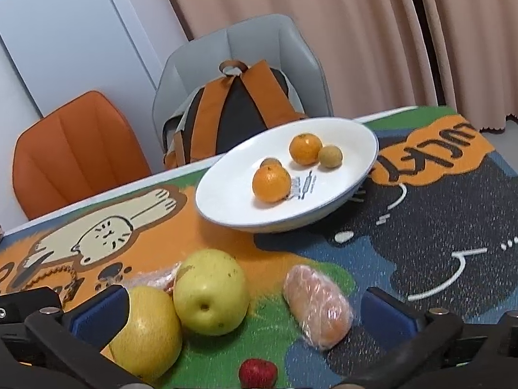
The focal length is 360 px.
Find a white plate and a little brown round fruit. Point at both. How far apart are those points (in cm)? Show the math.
White plate: pixel (226, 199), depth ≈ 40.6 cm
Little brown round fruit: pixel (331, 158), depth ≈ 39.0 cm
Gap across the image ≈ 12.4 cm
Depth gap = 40.6 − 39.0 = 1.6 cm
Straight-line distance = √(gap across the image² + depth gap²) = √(12.4² + 1.6²) = 12.5 cm
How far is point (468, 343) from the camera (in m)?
0.076
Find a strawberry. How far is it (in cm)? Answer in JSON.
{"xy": [255, 373], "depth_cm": 21.1}
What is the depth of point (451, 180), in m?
0.309
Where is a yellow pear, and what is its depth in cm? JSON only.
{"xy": [148, 346], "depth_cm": 23.5}
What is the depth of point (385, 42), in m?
1.341
